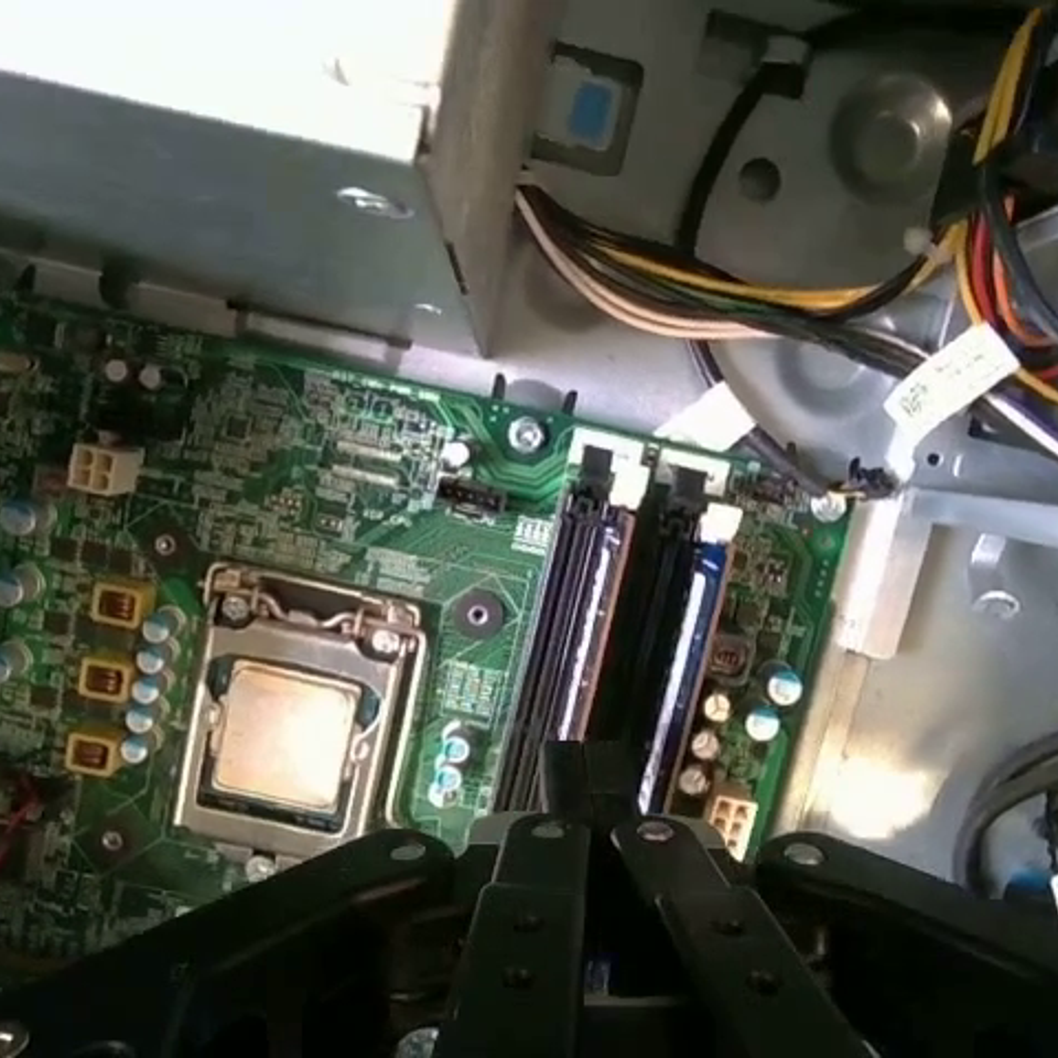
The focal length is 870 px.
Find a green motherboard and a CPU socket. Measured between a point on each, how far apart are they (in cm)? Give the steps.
Green motherboard: at (208, 596), depth ≈ 20.0 cm
CPU socket: at (316, 666), depth ≈ 20.3 cm
Offset across the image ≈ 2.9 cm
Depth offset = 20.3 - 20.0 = 0.3 cm
Distance = √(offset across the image² + depth offset²) = √(2.9² + 0.3²) = 2.9 cm
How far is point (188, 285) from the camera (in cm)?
20.0
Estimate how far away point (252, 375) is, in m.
0.200
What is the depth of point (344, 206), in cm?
7.4
